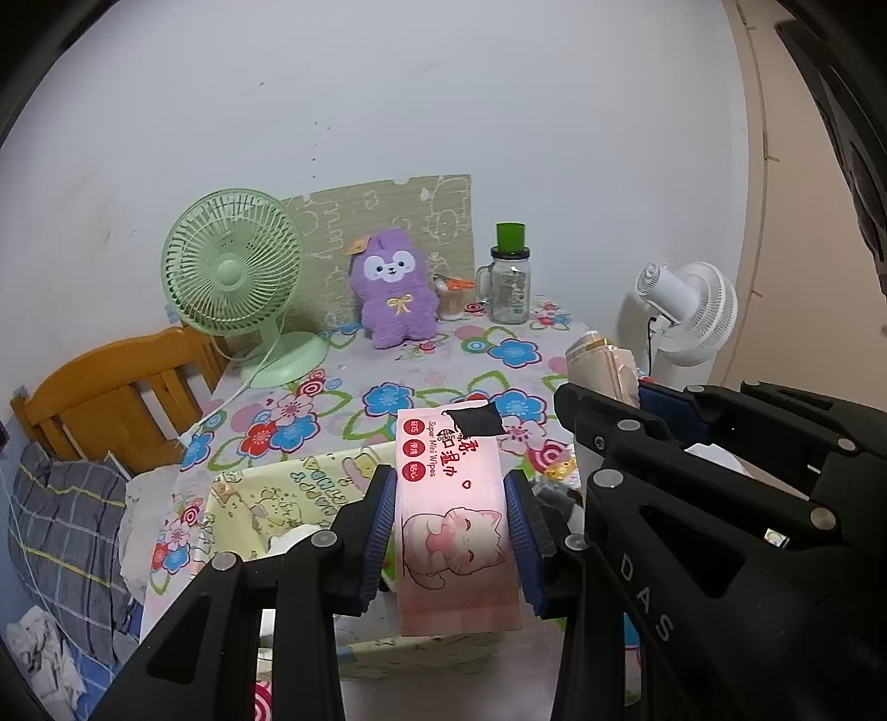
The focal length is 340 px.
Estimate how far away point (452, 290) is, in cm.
61.8
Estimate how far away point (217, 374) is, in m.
0.612
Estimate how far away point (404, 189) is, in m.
0.583
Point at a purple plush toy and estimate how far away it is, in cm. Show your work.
Pixel: (394, 288)
Opposite edges: (357, 298), (427, 278)
Size in pixels = sqrt((427 - 357)^2 + (298 - 278)^2) = 73 px
Actual size: about 13.2 cm
Distance = focal length * actual size / size in pixels = 340 * 13.2 / 73 = 61.5 cm
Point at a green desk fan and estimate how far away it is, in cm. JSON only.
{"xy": [233, 265], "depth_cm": 36.5}
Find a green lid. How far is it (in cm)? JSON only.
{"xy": [510, 238], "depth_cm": 55.7}
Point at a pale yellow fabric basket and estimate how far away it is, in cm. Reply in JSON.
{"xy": [266, 499], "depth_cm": 25.2}
